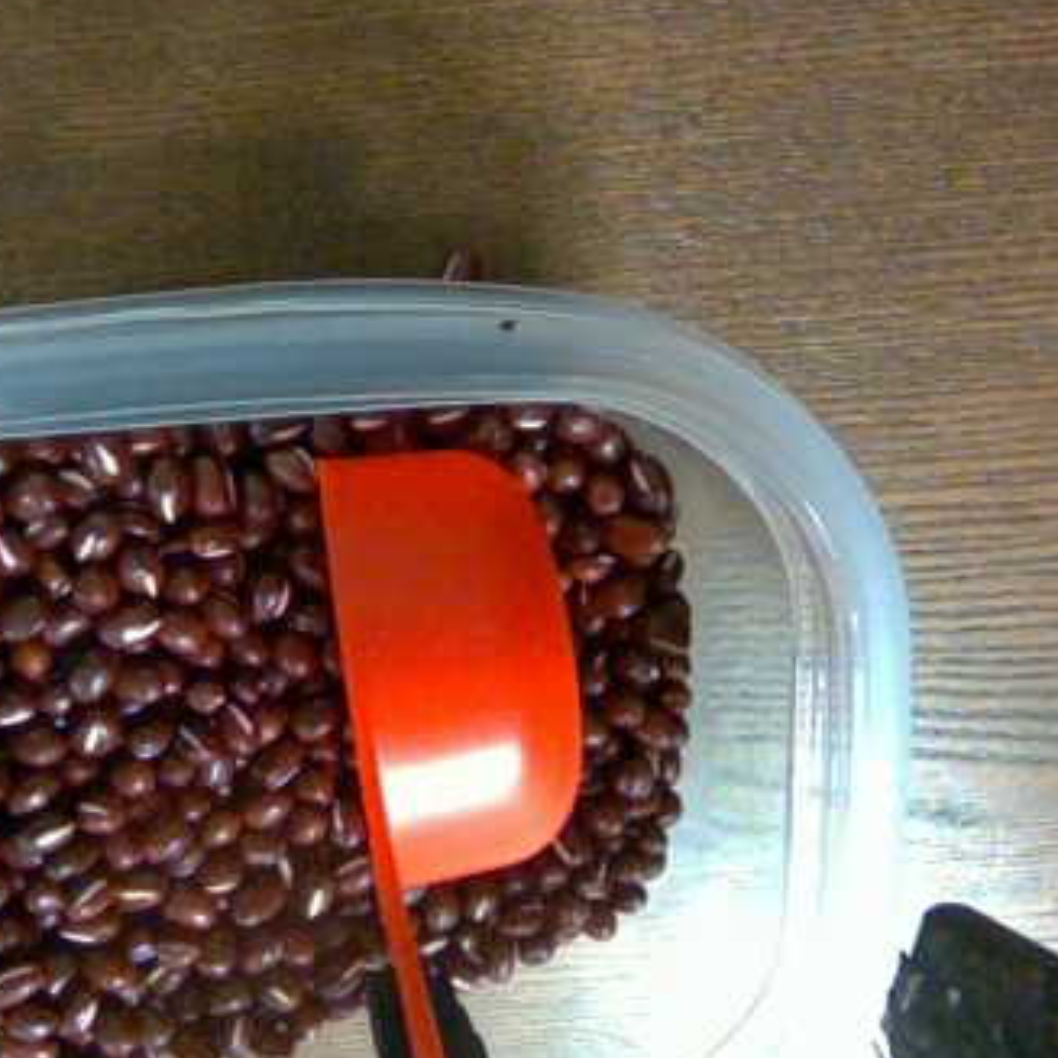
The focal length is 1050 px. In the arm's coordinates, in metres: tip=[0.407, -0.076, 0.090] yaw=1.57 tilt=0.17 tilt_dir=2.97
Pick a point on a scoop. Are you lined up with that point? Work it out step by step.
Scoop: pixel (457, 648)
Where the gripper would land: (400, 779)
Offset right in the picture ~ 0.007 m
Offset up in the picture ~ 0.015 m
Picture right, in the arm's axes = (cos(yaw), sin(yaw)) = (cos(1.57), sin(1.57)) = (0.001, 1.000)
Picture up, in the arm's axes = (-sin(yaw), cos(yaw)) = (-1.000, 0.001)
Move = offset right * picture right + offset up * picture up = 0.007 * (0.001, 1.000) + 0.015 * (-1.000, 0.001) = (-0.015, 0.007) m
New position = tip + move = (0.407, -0.076) + (-0.015, 0.007) = (0.392, -0.069) m
Length of the move = sqrt((-0.015)**2 + 0.007**2) = 0.017 m
Lined up (within 0.02 m)? 0.017 < 0.02, so yes
